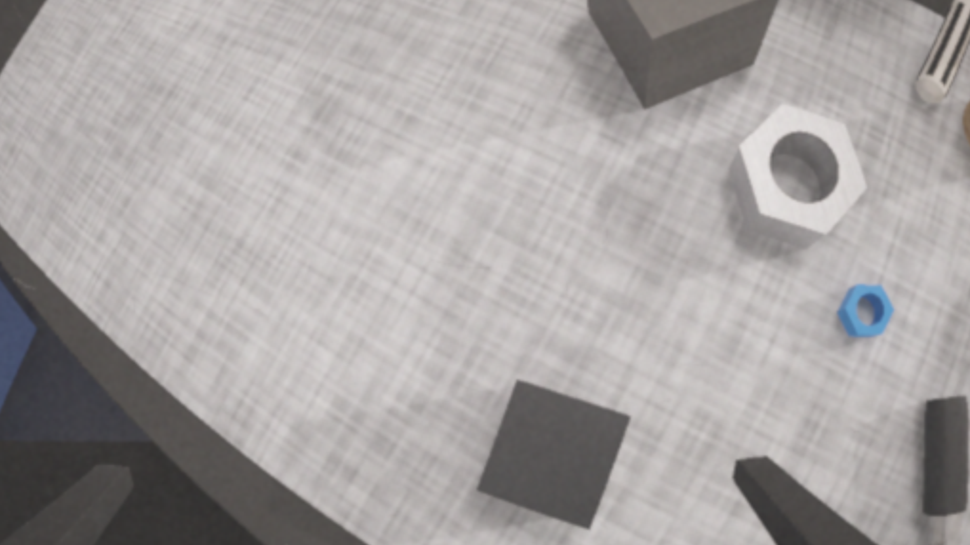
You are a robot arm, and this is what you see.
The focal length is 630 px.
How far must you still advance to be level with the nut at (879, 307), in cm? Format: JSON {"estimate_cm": 7.1}
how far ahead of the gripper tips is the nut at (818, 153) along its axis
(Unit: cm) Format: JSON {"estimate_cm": 9.3}
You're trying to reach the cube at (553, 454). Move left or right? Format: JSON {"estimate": "right"}
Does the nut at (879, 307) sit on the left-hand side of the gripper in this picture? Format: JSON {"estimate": false}
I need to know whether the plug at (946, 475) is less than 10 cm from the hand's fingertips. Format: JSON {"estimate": false}
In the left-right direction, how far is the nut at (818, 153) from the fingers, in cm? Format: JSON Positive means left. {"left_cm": -12.6}
